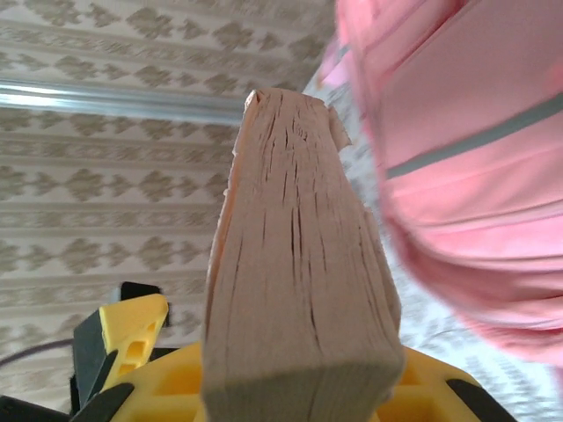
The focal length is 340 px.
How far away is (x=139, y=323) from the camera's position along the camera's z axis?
0.196 metres

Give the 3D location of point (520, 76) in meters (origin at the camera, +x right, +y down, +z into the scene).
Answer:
(0.144, -0.082, 0.207)

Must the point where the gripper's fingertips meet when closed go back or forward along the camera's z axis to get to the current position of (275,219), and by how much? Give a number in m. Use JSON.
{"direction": "back", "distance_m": 0.027}

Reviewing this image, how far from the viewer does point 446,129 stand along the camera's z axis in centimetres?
26.2

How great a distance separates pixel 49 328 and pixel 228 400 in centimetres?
71.4

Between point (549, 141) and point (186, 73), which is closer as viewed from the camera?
point (549, 141)

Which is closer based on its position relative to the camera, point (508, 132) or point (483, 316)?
point (508, 132)

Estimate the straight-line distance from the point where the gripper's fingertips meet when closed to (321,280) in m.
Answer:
0.043

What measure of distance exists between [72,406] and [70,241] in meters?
0.532

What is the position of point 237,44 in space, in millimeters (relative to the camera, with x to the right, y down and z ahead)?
(-84, -297, 610)

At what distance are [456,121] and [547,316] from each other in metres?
0.143

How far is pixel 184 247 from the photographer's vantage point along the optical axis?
712 mm

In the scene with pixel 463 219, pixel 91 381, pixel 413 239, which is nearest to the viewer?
pixel 91 381

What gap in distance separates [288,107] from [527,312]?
22.2 centimetres

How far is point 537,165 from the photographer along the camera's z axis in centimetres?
19.9

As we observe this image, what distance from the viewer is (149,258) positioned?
68.5cm

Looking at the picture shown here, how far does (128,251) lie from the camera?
0.677m

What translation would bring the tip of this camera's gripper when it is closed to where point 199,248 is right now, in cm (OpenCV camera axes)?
(-17.9, 4.3, 62.8)

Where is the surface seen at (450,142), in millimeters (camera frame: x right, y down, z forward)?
(125, -51, 256)

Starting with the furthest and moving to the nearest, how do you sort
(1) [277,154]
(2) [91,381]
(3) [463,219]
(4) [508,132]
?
(3) [463,219] > (4) [508,132] > (2) [91,381] > (1) [277,154]

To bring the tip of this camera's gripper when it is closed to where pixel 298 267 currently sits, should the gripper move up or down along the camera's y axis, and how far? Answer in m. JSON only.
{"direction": "up", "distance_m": 0.026}

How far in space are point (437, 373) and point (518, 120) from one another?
20.4 cm

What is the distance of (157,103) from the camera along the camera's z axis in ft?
2.434

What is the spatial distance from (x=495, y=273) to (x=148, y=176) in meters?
0.662

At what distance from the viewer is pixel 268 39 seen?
60.3 centimetres

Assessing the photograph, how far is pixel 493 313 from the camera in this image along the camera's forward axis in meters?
0.241

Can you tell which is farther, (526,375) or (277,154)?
(526,375)
